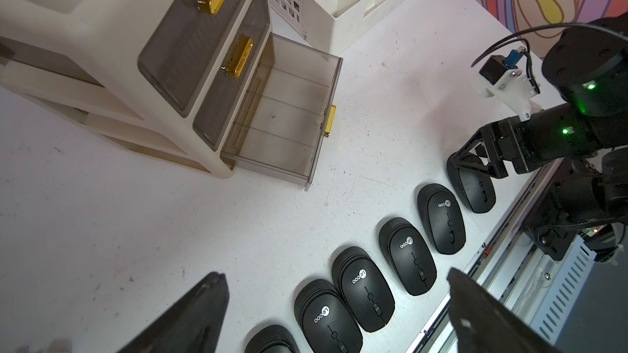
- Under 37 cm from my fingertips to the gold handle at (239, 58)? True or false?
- True
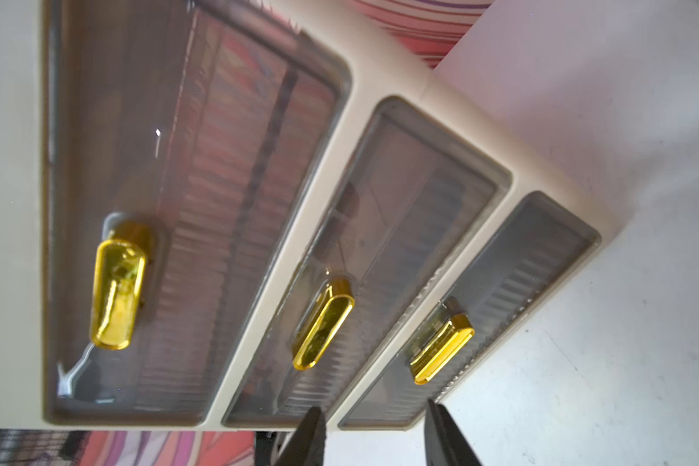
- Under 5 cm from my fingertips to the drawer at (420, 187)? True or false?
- False
